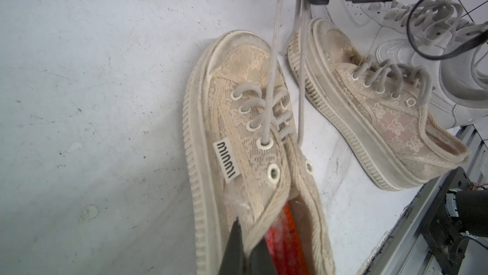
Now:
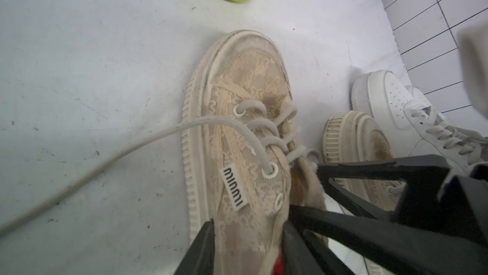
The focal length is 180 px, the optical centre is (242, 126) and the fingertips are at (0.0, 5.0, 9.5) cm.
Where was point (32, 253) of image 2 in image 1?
[54, 191]
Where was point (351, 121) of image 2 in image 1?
[306, 27]
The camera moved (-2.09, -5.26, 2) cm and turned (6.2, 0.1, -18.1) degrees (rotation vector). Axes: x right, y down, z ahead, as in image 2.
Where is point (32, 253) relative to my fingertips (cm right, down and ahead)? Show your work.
In image 1: (54, 191)
Lens distortion: small
With the camera's turn undone = (54, 191) rotated by (-6.2, -0.1, 18.1) degrees = (34, 149)
Parallax in y = 149 - 253 = -104 px
Pixels from centre = 149 - 126 = 23 px
Depth = (focal length * move down - pixels from centre * move ahead) / parallax = (180 * (-5.26) - 23 * 2) / (-104) = (-946.8 - 46) / (-104) = -992.8 / (-104) = 9.5 cm
Right of the camera ~ -11.1 cm
Down from the camera ~ 6.3 cm
From the fingertips = (right, down, depth) - fingertips = (-11.1, 6.3, 9.5) - (0.0, 5.0, 9.5) = (-11.1, 1.3, 0.0) cm
Would closing now pinch that exact spot? no
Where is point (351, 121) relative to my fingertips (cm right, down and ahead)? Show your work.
In image 1: (306, 27)
Lens distortion: small, but non-square pixels can throw off triangulation
Depth ~ 21.3 cm
Right of the camera = (x - centre x) * depth / focal length = (351 - 242) * 21.3 / 180 = 12.9 cm
Down from the camera = (y - centre y) * depth / focal length = (121 - 126) * 21.3 / 180 = -0.6 cm
From the fingertips = (right, down, depth) - fingertips = (12.9, -0.6, 21.3) - (0.0, 5.0, 9.5) = (12.9, -5.6, 11.8) cm
Would closing now pinch that exact spot? no
